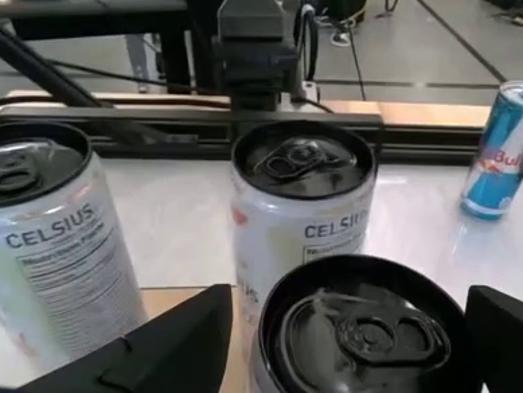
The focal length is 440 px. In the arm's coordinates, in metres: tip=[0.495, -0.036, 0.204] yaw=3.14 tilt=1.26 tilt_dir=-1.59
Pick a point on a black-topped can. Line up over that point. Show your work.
Black-topped can: pixel (12, 182)
Spot straight below the gripper: (356, 308)
Gap right in the image: about -0.114 m
Gap up in the image: about 0.050 m
Image right, in the arm's axes = (cos(yaw), sin(yaw)) = (cos(3.14), sin(3.14)) = (-1.000, 0.002)
Image up, in the arm's axes = (-sin(yaw), cos(yaw)) = (-0.002, -1.000)
Move = gap right * image right + gap up * image up = -0.114 * (-1.000, 0.002) + 0.050 * (-0.002, -1.000) = (0.114, -0.050) m
Goal = tip + move = (0.495, -0.036) + (0.114, -0.050) = (0.609, -0.086) m
Length of the move = sqrt(0.114^2 + (-0.050)^2) = 0.124 m
Already lined up (within 0.02 m)? 0.124 >= 0.02, so no
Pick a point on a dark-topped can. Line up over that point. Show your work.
Dark-topped can: pixel (304, 164)
Spot straight below the gripper: (356, 308)
Gap right in the image: about -0.014 m
Gap up in the image: about 0.071 m
Image right, in the arm's axes = (cos(yaw), sin(yaw)) = (cos(3.14), sin(3.14)) = (-1.000, 0.002)
Image up, in the arm's axes = (-sin(yaw), cos(yaw)) = (-0.002, -1.000)
Move = gap right * image right + gap up * image up = -0.014 * (-1.000, 0.002) + 0.071 * (-0.002, -1.000) = (0.014, -0.071) m
Goal = tip + move = (0.495, -0.036) + (0.014, -0.071) = (0.509, -0.107) m
Length of the move = sqrt(0.014^2 + (-0.071)^2) = 0.072 m
Already lined up (within 0.02 m)? 0.072 >= 0.02, so no
